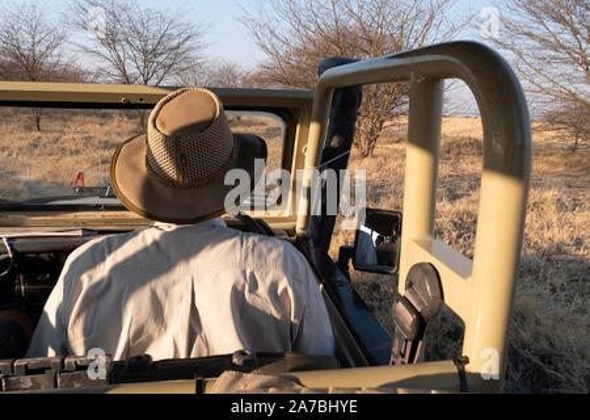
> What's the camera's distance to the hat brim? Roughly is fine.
1.5m.
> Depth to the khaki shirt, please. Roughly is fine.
1.5m.
